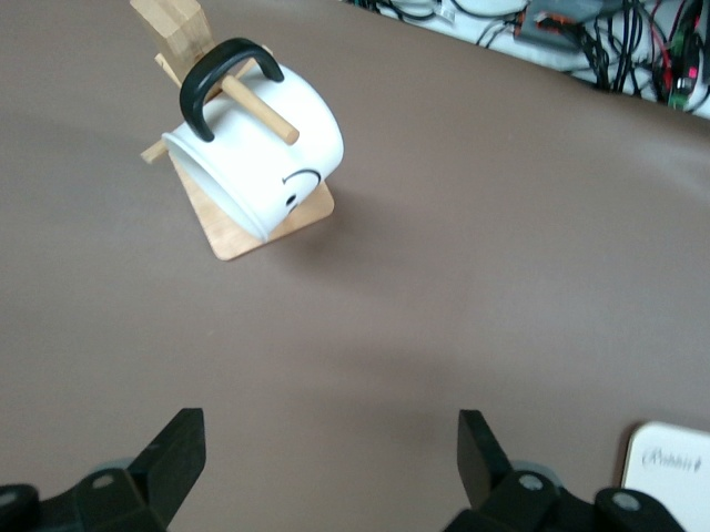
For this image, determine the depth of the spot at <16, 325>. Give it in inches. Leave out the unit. 20.0
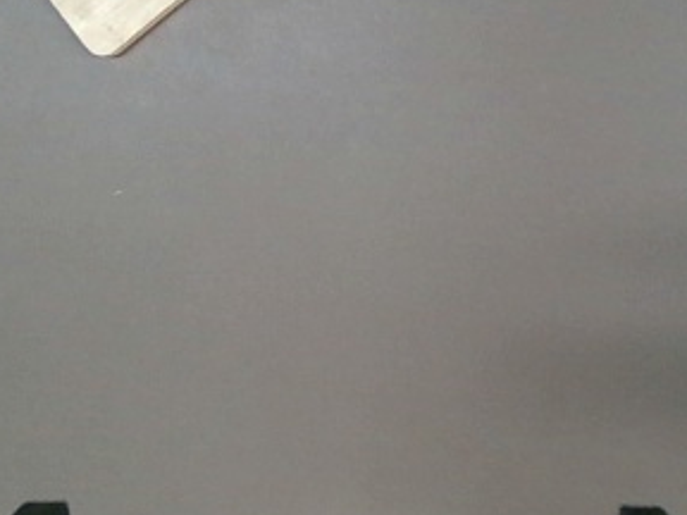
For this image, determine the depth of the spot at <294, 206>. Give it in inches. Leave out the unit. 24.7
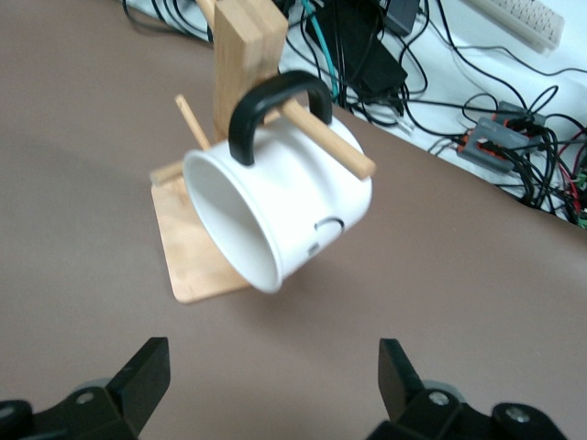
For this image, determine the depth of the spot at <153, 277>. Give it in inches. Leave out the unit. 17.2
